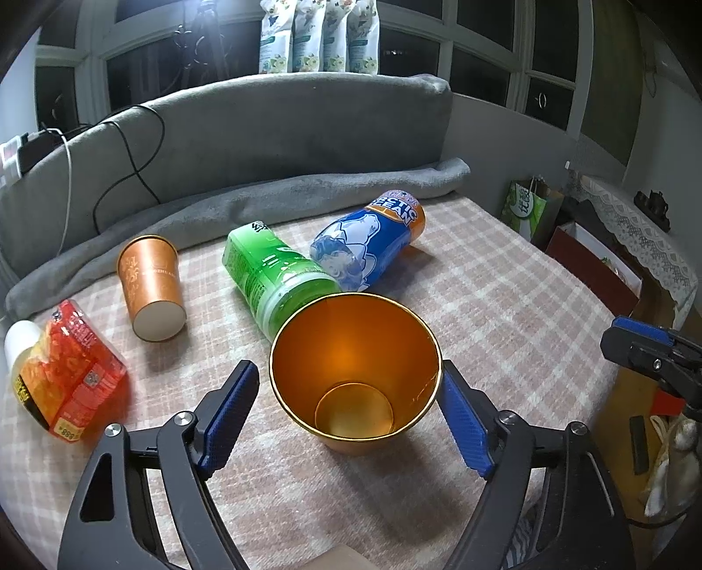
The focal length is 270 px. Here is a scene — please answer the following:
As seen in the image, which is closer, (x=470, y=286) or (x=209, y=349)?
(x=209, y=349)

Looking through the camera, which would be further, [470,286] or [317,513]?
[470,286]

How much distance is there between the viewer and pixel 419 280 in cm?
27.3

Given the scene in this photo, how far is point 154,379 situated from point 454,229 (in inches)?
15.43

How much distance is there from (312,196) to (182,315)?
22.5 cm

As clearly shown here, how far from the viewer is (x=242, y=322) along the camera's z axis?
230 mm

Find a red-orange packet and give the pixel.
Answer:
(66, 373)

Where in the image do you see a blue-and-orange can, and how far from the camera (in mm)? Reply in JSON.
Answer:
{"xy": [371, 239], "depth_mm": 221}

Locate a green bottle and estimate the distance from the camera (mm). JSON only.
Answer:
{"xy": [274, 273], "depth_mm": 181}

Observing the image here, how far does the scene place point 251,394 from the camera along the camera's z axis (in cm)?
10.4

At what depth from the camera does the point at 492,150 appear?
0.487 m

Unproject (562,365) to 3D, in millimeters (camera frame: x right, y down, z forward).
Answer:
(207, 71, 190)

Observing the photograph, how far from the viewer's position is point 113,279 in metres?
0.257

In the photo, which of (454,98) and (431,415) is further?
(454,98)

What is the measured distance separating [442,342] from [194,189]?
0.352 metres

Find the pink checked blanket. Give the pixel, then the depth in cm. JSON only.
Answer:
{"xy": [504, 307], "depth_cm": 24.5}

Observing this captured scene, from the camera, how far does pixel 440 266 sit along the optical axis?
0.955 ft

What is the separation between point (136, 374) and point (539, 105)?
2.402 metres

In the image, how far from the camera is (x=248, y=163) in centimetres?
32.2

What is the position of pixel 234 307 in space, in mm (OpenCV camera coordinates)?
(-106, 15, 242)

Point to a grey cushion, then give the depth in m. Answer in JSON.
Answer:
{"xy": [263, 145], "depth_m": 0.314}

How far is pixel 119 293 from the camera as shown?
0.243 meters
